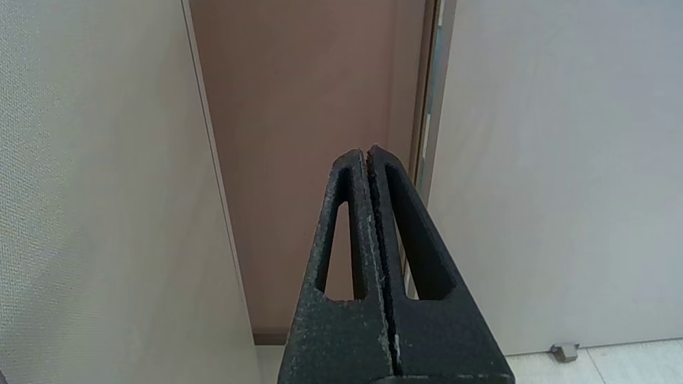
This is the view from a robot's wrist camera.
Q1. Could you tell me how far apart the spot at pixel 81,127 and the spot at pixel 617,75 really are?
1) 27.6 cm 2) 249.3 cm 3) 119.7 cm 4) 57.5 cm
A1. 4

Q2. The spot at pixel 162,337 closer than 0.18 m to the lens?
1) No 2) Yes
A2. 1

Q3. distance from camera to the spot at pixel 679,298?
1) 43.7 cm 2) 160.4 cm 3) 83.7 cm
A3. 3

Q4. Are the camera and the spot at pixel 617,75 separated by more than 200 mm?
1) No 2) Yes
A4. 2

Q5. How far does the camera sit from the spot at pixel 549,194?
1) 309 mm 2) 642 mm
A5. 2

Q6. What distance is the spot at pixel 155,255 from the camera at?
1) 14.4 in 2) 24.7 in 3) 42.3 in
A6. 1

